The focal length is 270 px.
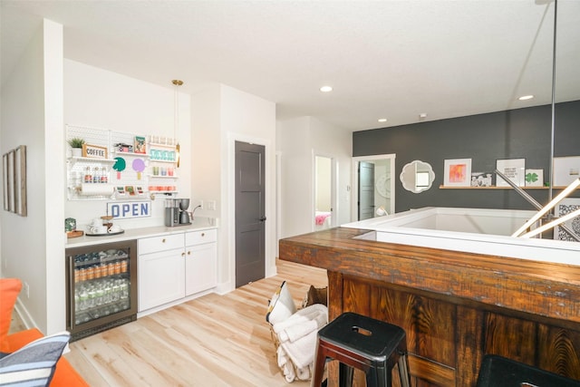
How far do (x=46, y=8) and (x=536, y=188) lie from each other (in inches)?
251

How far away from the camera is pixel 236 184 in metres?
3.60

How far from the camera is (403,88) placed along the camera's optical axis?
11.7 ft

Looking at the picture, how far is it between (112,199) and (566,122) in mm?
6487

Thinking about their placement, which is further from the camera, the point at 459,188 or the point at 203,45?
the point at 459,188

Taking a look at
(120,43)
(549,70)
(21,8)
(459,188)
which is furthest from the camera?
(459,188)

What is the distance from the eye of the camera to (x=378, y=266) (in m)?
1.10

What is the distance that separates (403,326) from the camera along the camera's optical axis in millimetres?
1347

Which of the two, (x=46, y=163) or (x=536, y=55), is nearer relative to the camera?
(x=46, y=163)

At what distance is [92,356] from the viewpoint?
83.6 inches

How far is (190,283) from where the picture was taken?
3160 millimetres

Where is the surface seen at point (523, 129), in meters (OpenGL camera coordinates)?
(3.88, 1.07, -4.44)

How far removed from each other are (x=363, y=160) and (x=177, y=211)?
14.2 ft

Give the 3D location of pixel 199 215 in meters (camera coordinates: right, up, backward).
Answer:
(-1.25, -0.30, -3.70)

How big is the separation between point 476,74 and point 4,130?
5945 mm

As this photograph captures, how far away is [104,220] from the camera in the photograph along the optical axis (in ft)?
9.57

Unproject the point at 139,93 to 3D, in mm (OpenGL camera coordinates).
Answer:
(-1884, 1245, -3338)

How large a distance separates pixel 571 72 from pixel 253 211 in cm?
415

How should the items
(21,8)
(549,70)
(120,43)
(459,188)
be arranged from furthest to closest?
(459,188) > (549,70) > (120,43) > (21,8)

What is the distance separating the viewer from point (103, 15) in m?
2.08

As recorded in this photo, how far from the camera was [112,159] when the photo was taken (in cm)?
304

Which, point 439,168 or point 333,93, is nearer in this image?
point 333,93

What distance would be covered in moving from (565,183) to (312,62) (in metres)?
4.40
